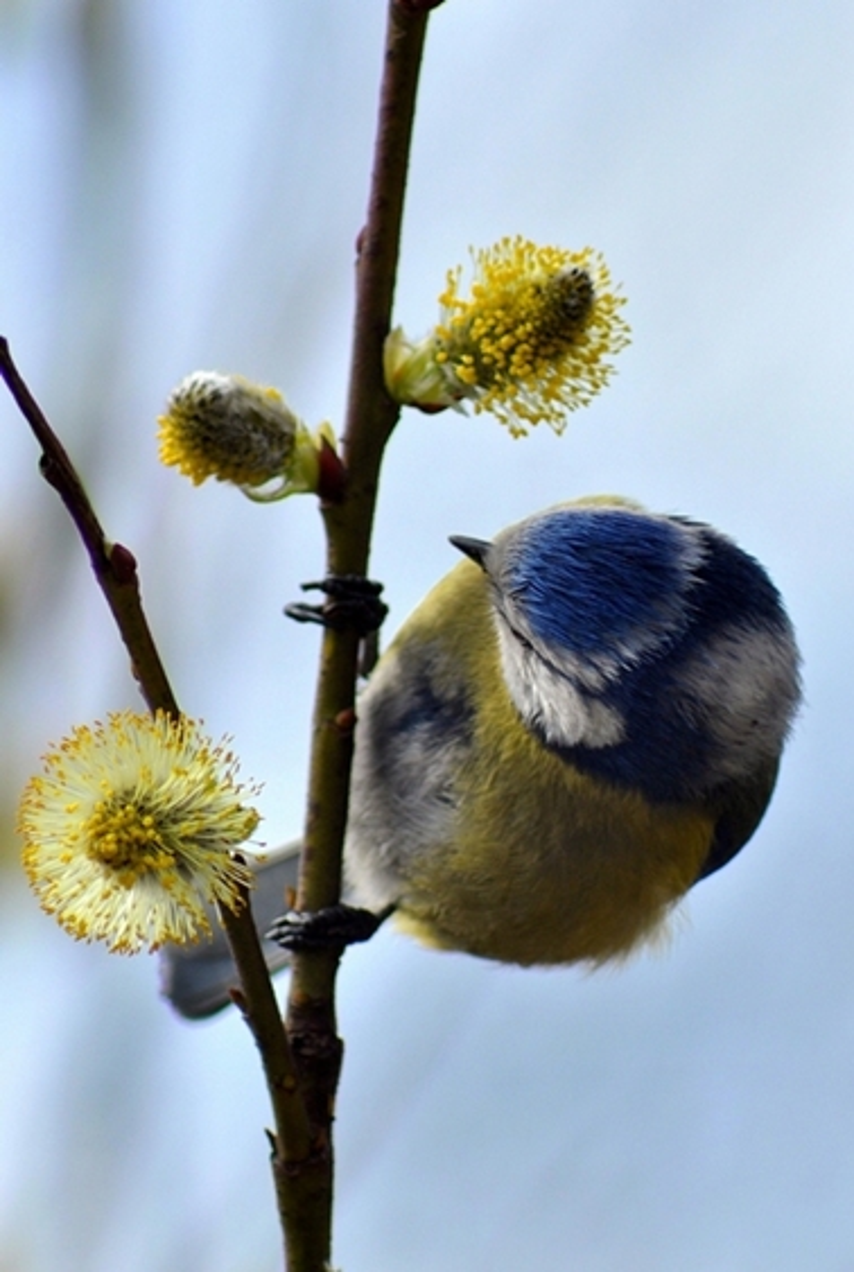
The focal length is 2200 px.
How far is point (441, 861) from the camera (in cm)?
27.2
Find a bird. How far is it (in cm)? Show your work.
Location: (559, 739)
Edges: (184, 1011), (757, 563)
Span in pixels = sqrt((757 - 184)^2 + (1011 - 563)^2) = 727 px
Actual span ≈ 8.8 cm
Distance from the camera = focal length * actual span / span in pixels = 2200 * 8.8 / 727 = 26.6 cm
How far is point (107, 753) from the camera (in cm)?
17.4
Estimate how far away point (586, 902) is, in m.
0.273
